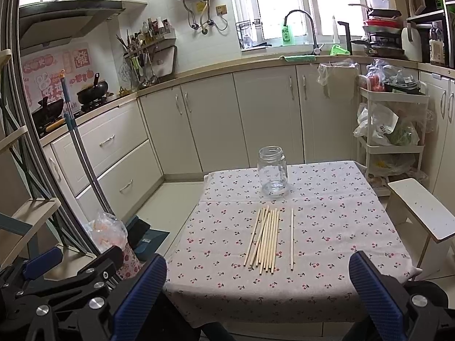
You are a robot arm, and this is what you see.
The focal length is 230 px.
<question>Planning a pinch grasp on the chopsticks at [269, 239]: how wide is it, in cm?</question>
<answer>Approximately 6.3 centimetres.</answer>
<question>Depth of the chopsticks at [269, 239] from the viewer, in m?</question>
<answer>Approximately 0.504 metres.</answer>
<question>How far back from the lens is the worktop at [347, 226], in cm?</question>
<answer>Approximately 49.3 centimetres.</answer>
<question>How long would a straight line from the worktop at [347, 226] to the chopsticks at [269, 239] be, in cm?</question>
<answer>Approximately 18.6 centimetres.</answer>
